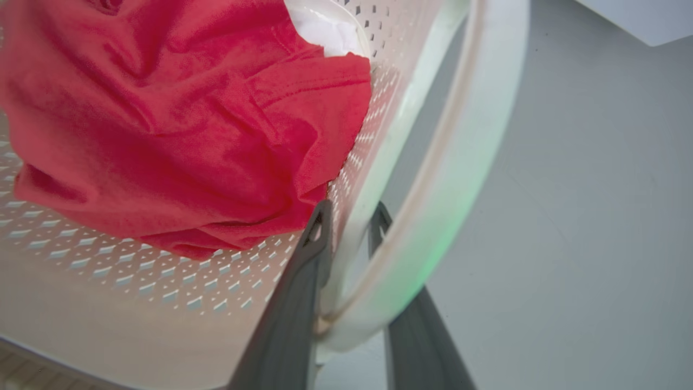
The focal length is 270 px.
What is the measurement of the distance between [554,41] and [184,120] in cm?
33.6

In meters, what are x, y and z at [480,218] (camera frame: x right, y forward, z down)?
(0.128, 0.252, 0.025)

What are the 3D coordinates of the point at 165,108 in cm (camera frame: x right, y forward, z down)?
(-12.7, 18.7, -5.9)

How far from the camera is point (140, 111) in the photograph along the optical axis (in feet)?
0.61

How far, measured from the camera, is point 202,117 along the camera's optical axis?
19.5 centimetres

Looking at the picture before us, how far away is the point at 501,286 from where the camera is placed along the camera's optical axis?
252 mm

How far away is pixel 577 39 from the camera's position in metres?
0.25

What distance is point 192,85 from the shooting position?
18.5cm

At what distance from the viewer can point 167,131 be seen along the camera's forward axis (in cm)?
18.9

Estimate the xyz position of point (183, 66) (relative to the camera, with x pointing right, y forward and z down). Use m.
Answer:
(-0.119, 0.194, -0.093)

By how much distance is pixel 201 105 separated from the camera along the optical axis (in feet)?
0.64

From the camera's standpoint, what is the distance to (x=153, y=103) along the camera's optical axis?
0.605 feet

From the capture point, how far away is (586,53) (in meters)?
0.25
